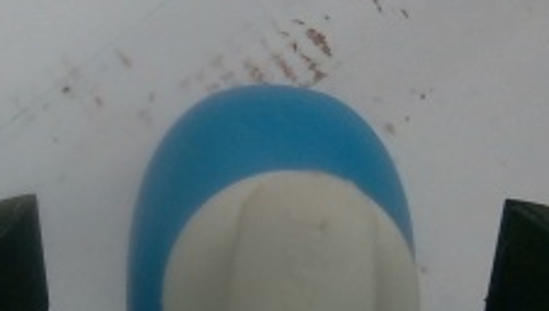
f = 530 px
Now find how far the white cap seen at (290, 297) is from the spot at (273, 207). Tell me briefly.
It comes to 10 millimetres.

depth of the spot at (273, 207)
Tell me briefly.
Estimated at 58 millimetres.

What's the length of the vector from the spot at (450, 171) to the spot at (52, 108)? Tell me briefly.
About 195 millimetres apart.

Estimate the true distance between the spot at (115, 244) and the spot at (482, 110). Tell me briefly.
Just about 188 millimetres.

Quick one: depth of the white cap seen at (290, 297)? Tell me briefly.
Its depth is about 57 millimetres.

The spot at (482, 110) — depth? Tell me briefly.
The depth is 269 millimetres.

